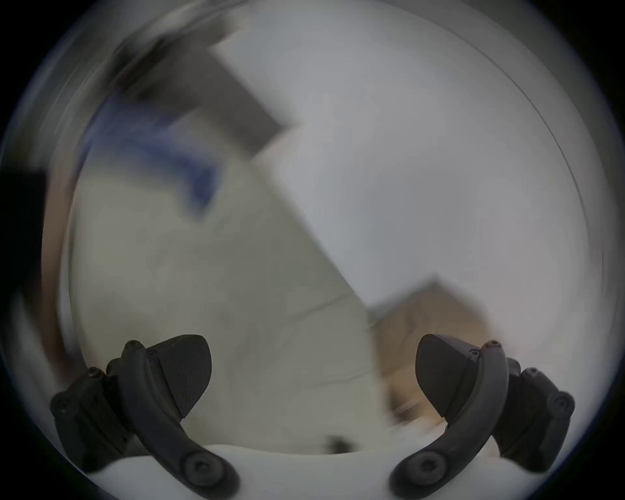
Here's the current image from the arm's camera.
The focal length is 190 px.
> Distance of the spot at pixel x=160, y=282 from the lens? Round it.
9 inches.
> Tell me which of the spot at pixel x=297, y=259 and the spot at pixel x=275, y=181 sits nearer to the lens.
The spot at pixel x=297, y=259.
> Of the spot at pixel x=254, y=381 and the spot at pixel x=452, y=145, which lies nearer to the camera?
The spot at pixel x=254, y=381.
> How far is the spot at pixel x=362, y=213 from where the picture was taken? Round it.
43 inches.
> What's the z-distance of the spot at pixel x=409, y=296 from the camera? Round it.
38 inches.
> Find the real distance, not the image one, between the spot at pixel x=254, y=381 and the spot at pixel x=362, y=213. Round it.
41 inches.
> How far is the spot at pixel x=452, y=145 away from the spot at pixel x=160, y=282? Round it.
61 inches.
